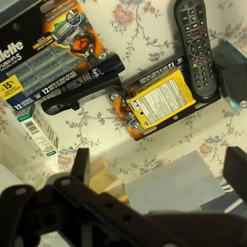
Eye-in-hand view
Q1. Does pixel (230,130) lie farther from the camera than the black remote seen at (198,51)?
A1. Yes.

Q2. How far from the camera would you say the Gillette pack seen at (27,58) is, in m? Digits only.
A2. 0.412

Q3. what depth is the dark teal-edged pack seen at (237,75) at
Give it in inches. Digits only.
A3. 16.5

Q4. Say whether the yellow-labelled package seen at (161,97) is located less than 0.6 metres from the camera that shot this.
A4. Yes.

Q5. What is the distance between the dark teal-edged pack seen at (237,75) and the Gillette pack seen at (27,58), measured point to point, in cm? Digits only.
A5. 34.6

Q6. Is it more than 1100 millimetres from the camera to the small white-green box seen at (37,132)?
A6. No.

